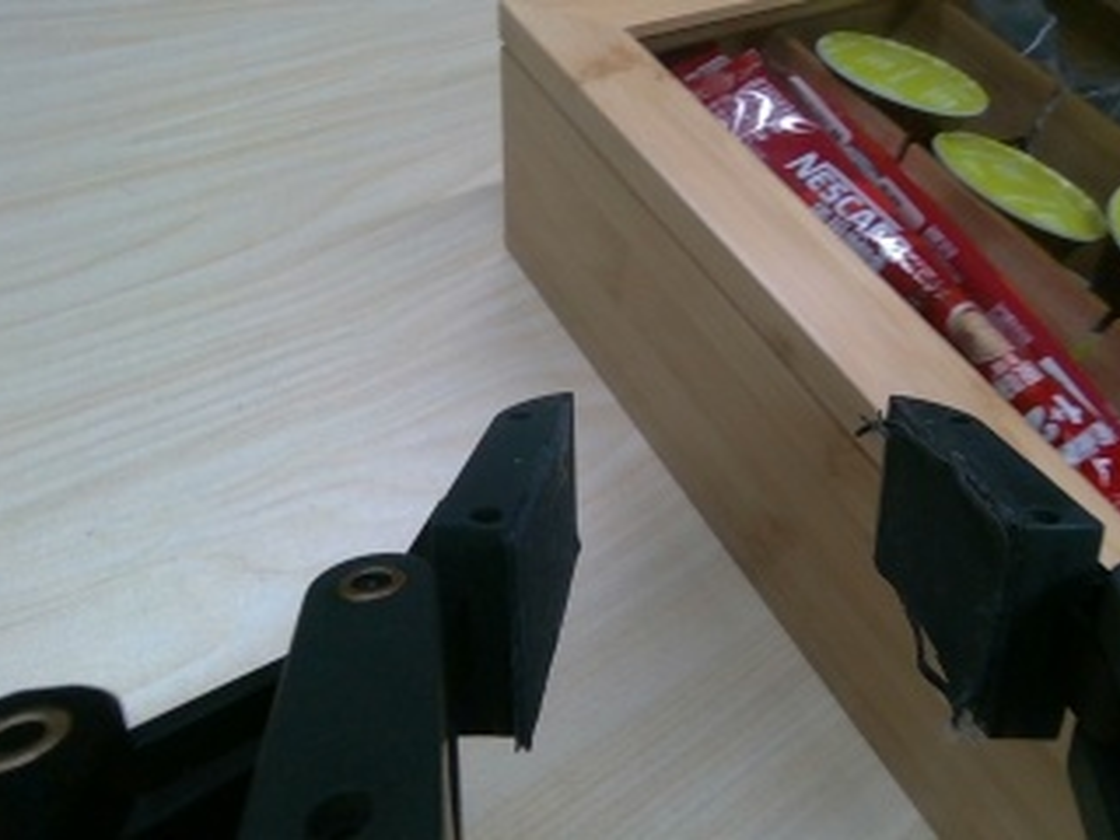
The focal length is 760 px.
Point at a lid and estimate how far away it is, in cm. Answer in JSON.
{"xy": [901, 75], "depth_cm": 21.8}
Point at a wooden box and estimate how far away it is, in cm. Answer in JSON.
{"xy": [747, 341], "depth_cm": 16.0}
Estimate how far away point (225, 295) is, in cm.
23.5
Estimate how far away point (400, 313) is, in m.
0.240
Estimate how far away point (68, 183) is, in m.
0.251
